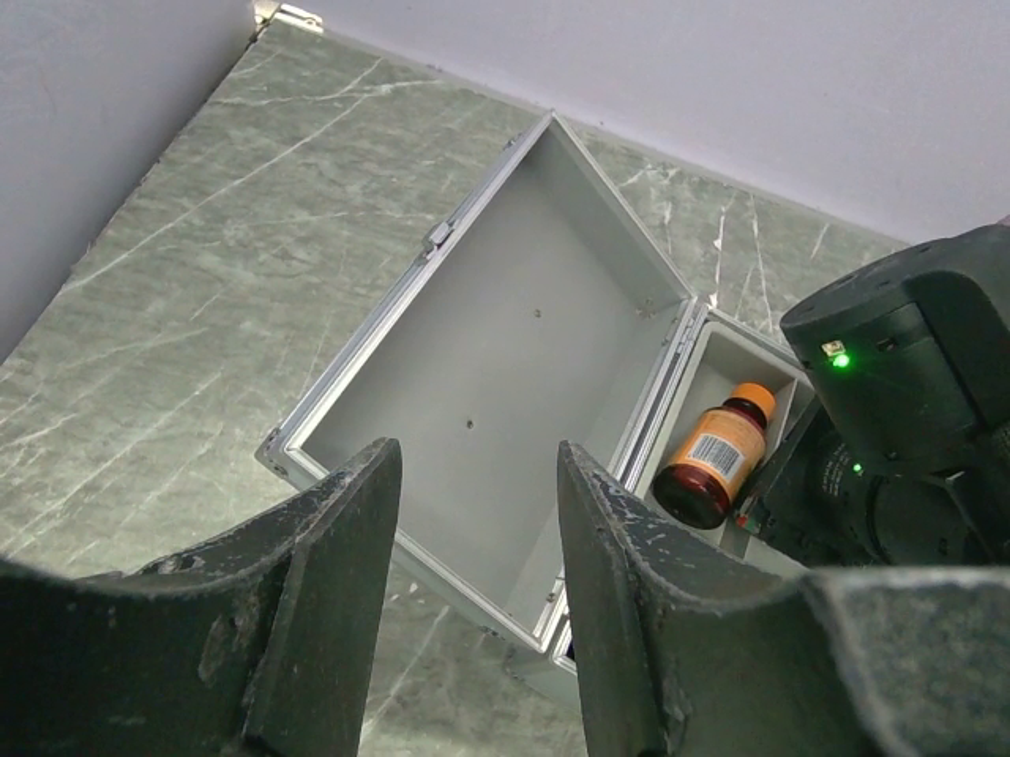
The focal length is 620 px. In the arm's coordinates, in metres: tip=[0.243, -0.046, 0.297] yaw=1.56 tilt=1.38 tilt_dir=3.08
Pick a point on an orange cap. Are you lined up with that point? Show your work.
Orange cap: at (751, 393)
Where the gripper would land, going straight down: (430, 573)
Gap right in the image ≈ 0.208 m
Gap up in the image ≈ 0.133 m
Image right, in the arm's axes = (cos(yaw), sin(yaw)) = (cos(1.56), sin(1.56)) = (0.011, 1.000)
Image up, in the arm's axes = (-sin(yaw), cos(yaw)) = (-1.000, 0.011)
Move = gap right × image right + gap up × image up = 0.208 × (0.011, 1.000) + 0.133 × (-1.000, 0.011) = (-0.131, 0.209) m
Goal = tip + move = (0.243, -0.046) + (-0.131, 0.209) = (0.112, 0.163) m
Length of the move = √((-0.131)² + 0.209²) = 0.247 m
Lined up (within 0.02 m)? 0.247 ≥ 0.02, so no
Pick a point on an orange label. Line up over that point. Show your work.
Orange label: at (723, 445)
Where the gripper would land, going straight down: (430, 573)
Gap right in the image ≈ 0.172 m
Gap up in the image ≈ 0.089 m
Image right, in the arm's axes = (cos(yaw), sin(yaw)) = (cos(1.56), sin(1.56)) = (0.011, 1.000)
Image up, in the arm's axes = (-sin(yaw), cos(yaw)) = (-1.000, 0.011)
Move = gap right × image right + gap up × image up = 0.172 × (0.011, 1.000) + 0.089 × (-1.000, 0.011) = (-0.087, 0.173) m
Goal = tip + move = (0.243, -0.046) + (-0.087, 0.173) = (0.156, 0.127) m
Length of the move = √((-0.087)² + 0.173²) = 0.194 m
Lined up to begin with (within 0.02 m)? 0.194 ≥ 0.02, so no
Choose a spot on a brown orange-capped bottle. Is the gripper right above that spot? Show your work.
Brown orange-capped bottle: at (699, 481)
Where the gripper would land, going straight down: (430, 573)
Gap right in the image ≈ 0.154 m
Gap up in the image ≈ 0.066 m
Image right, in the arm's axes = (cos(yaw), sin(yaw)) = (cos(1.56), sin(1.56)) = (0.011, 1.000)
Image up, in the arm's axes = (-sin(yaw), cos(yaw)) = (-1.000, 0.011)
Move = gap right × image right + gap up × image up = 0.154 × (0.011, 1.000) + 0.066 × (-1.000, 0.011) = (-0.064, 0.155) m
Goal = tip + move = (0.243, -0.046) + (-0.064, 0.155) = (0.179, 0.109) m
Length of the move = √((-0.064)² + 0.155²) = 0.168 m
Lined up (within 0.02 m)? 0.168 ≥ 0.02, so no
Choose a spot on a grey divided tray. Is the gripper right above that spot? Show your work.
Grey divided tray: at (538, 327)
Where the gripper would land, going straight down: (430, 573)
Gap right in the image ≈ 0.059 m
Gap up in the image ≈ 0.154 m
Image right, in the arm's axes = (cos(yaw), sin(yaw)) = (cos(1.56), sin(1.56)) = (0.011, 1.000)
Image up, in the arm's axes = (-sin(yaw), cos(yaw)) = (-1.000, 0.011)
Move = gap right × image right + gap up × image up = 0.059 × (0.011, 1.000) + 0.154 × (-1.000, 0.011) = (-0.153, 0.061) m
Goal = tip + move = (0.243, -0.046) + (-0.153, 0.061) = (0.090, 0.015) m
Length of the move = √((-0.153)² + 0.061²) = 0.165 m
Lined up (within 0.02 m)? 0.165 ≥ 0.02, so no
